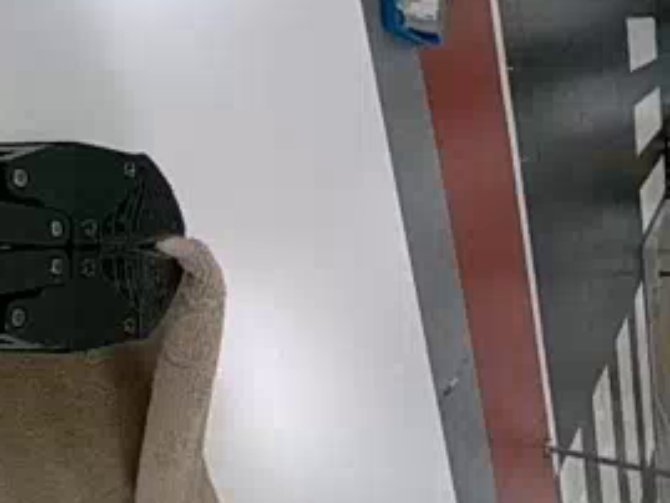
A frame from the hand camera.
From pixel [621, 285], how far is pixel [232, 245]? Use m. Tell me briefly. The distance of pixel [621, 285] from pixel [232, 245] is about 5.6 metres.
